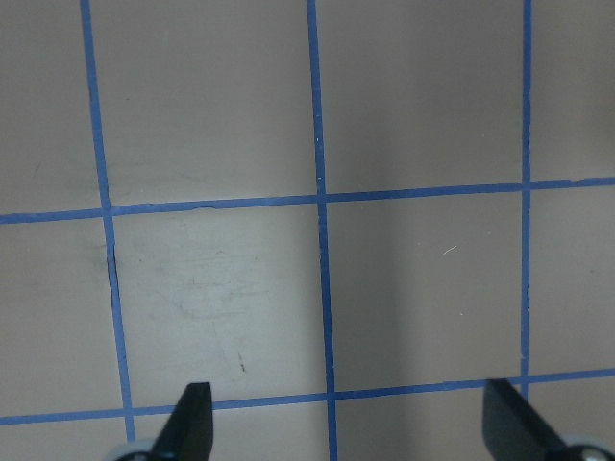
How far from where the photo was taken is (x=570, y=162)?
523mm

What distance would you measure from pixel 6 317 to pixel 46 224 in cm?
11.8

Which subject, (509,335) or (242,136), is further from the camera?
(509,335)

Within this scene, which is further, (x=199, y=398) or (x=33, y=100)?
(x=33, y=100)

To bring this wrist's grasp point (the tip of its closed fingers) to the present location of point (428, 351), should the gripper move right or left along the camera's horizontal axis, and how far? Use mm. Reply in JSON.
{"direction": "right", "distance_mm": 129}

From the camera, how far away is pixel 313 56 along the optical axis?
0.492 m

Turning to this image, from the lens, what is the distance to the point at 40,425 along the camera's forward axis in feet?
1.707

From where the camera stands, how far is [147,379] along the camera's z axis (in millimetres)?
522

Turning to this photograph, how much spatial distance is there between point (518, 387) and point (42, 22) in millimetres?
689

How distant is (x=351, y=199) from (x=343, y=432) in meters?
0.286

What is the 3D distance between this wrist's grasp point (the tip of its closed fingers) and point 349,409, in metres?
0.415

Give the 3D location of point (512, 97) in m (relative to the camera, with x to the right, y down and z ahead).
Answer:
(0.231, -0.152, 0.510)

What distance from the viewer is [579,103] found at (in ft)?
1.692

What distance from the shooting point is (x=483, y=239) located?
0.527 m

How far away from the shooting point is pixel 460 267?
52.9cm

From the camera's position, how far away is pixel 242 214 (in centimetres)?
50.7

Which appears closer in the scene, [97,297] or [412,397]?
[97,297]

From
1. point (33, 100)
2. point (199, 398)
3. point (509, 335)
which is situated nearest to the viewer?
point (199, 398)

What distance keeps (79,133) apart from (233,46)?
0.635 feet

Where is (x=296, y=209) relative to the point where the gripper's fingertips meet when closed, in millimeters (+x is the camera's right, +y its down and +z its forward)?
(-29, -81, 350)

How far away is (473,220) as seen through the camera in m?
0.524

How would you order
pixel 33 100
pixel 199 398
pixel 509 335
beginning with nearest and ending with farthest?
pixel 199 398, pixel 33 100, pixel 509 335

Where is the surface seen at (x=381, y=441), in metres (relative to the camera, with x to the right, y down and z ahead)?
(0.085, 0.261, 0.548)

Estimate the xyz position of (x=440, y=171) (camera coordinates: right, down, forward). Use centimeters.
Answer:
(14.9, -6.8, 51.5)

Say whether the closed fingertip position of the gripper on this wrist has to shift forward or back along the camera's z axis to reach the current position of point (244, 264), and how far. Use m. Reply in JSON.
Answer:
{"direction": "forward", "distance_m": 0.353}

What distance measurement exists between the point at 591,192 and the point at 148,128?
0.519 meters

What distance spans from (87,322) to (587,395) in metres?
0.616
